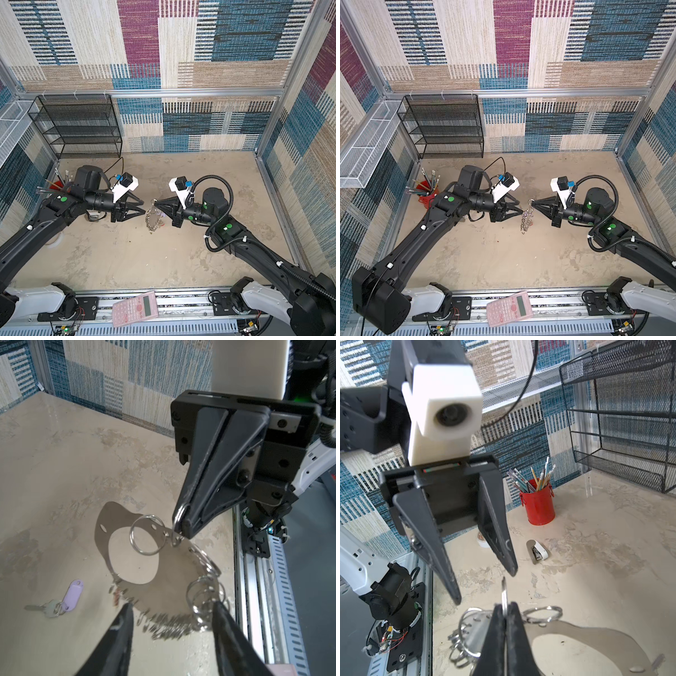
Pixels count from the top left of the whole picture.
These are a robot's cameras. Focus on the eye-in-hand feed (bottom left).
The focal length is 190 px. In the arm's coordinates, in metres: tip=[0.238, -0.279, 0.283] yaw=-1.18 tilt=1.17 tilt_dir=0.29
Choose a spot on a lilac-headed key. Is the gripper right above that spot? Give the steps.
Lilac-headed key: at (68, 599)
Where the gripper would land: (138, 650)
Error right in the picture ≈ -0.122 m
Error up in the picture ≈ 0.063 m
Picture right, in the arm's axes = (cos(yaw), sin(yaw)) = (cos(-1.18), sin(-1.18)) = (0.381, -0.925)
Picture up, in the arm's axes = (-sin(yaw), cos(yaw)) = (0.925, 0.381)
Move = error right × picture right + error up × picture up = -0.122 × (0.381, -0.925) + 0.063 × (0.925, 0.381) = (0.012, 0.137) m
New position = tip + move = (0.238, -0.279) + (0.012, 0.137) = (0.250, -0.142) m
Distance to move = √(0.012² + 0.137²) = 0.138 m
Lined up (within 0.02 m)? 0.138 ≥ 0.02, so no
